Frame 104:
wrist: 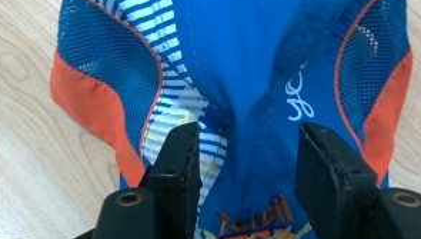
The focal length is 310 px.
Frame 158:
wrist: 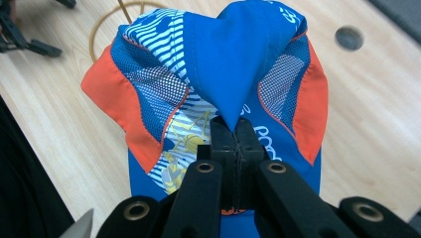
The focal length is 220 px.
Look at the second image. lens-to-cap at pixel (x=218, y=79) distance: 106 millimeters
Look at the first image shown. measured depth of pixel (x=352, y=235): 71 millimeters
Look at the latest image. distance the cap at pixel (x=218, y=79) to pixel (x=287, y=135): 63 millimeters
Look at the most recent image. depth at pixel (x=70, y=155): 307 millimeters
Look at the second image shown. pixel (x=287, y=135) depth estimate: 138 millimeters
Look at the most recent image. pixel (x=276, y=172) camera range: 70 millimeters
